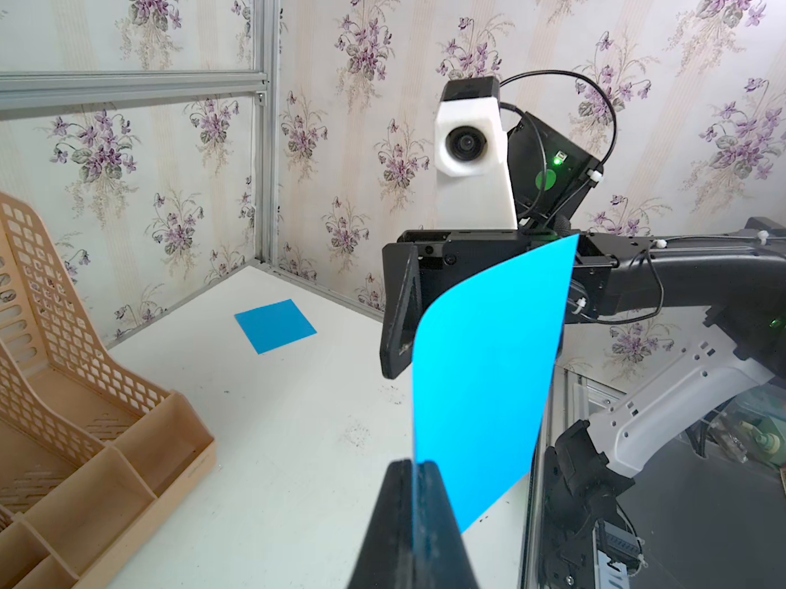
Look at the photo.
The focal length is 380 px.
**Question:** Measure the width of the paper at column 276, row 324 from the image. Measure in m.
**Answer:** 0.11 m

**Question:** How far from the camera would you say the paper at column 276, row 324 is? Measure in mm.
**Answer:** 757 mm

